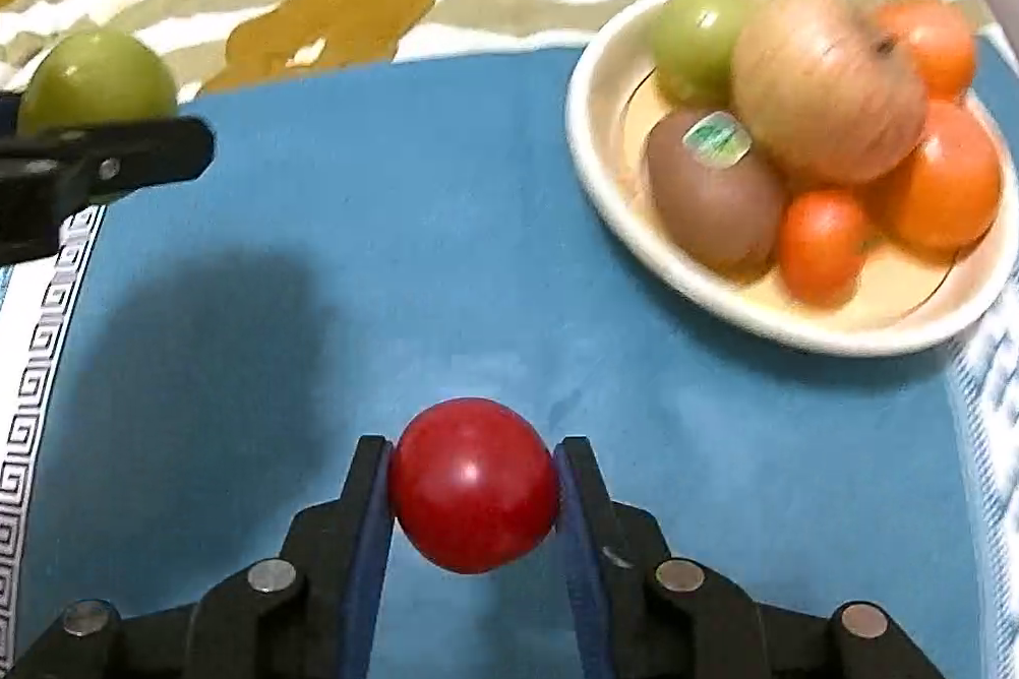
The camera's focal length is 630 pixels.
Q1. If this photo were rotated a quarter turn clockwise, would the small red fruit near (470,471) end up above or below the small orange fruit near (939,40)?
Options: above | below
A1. above

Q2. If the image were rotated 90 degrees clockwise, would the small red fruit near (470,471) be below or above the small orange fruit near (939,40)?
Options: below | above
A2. above

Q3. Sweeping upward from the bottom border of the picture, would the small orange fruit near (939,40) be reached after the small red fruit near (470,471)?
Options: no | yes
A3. yes

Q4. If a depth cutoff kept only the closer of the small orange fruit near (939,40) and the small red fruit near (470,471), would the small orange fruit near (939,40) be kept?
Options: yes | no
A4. no

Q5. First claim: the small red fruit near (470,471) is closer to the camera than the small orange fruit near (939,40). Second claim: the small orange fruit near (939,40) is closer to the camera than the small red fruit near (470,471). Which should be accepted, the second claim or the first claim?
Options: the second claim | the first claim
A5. the first claim

